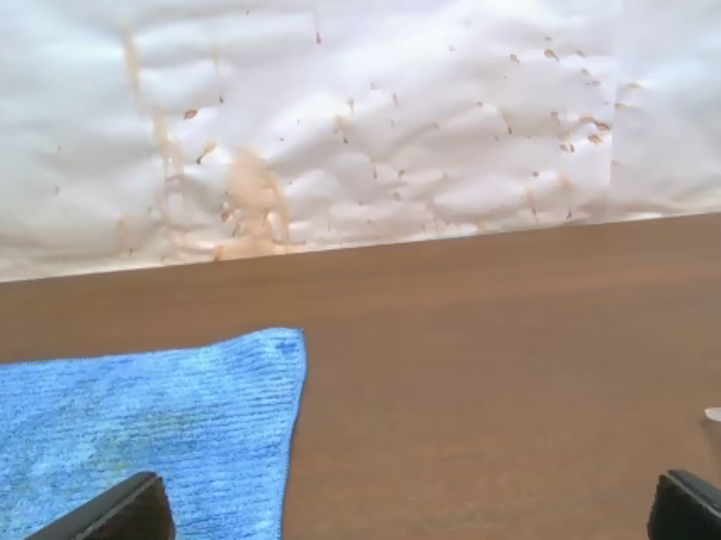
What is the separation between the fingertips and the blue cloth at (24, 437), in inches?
Roughly 15.4 inches
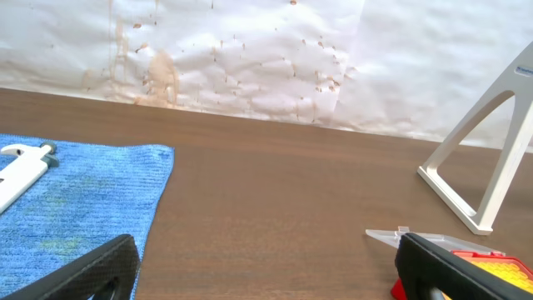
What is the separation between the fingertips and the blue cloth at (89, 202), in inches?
Roughly 12.1 inches
